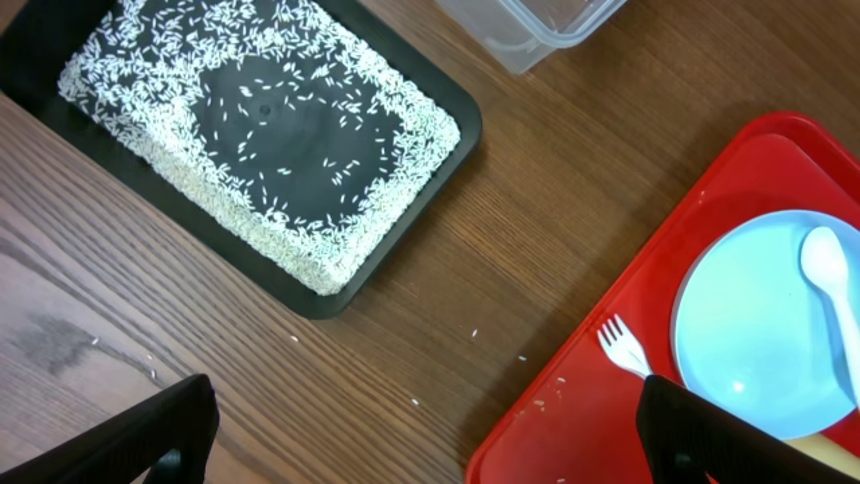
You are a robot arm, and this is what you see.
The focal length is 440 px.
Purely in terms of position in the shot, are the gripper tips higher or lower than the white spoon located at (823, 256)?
In the shot, the gripper tips appear lower than the white spoon located at (823, 256).

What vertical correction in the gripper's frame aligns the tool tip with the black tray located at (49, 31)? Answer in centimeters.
Move the gripper 7.2 cm up.

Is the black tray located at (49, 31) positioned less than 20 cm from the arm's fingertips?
No

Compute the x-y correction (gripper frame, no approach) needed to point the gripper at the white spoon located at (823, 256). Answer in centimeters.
You'd move 31.4 cm right and 8.9 cm down.

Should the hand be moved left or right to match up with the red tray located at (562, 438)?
My answer: right.

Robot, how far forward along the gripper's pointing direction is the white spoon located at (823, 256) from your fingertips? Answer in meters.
0.235 m.

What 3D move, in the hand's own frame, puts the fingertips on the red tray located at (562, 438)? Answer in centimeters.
Shift 10.8 cm right, 22.8 cm down and 17.8 cm forward.

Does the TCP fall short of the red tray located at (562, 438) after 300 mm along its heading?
No

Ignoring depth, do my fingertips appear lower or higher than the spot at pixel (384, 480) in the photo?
In the photo, the fingertips appear higher than the spot at pixel (384, 480).

